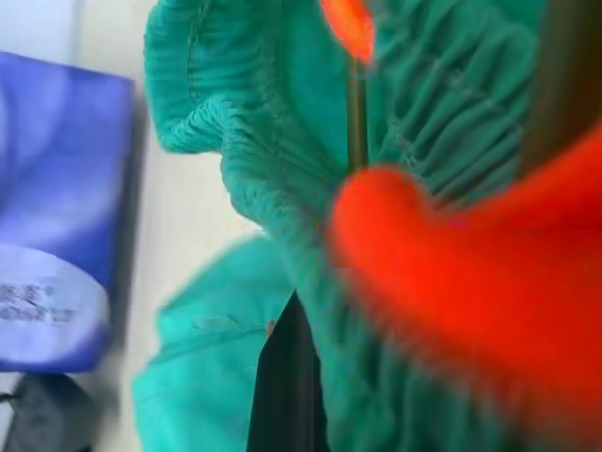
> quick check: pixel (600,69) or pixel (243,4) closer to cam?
pixel (600,69)
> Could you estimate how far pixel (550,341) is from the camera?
about 0.066 m
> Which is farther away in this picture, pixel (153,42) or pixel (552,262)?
pixel (153,42)
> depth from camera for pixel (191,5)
about 0.121 m
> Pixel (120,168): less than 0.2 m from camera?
no
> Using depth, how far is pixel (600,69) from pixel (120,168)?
about 0.368 m
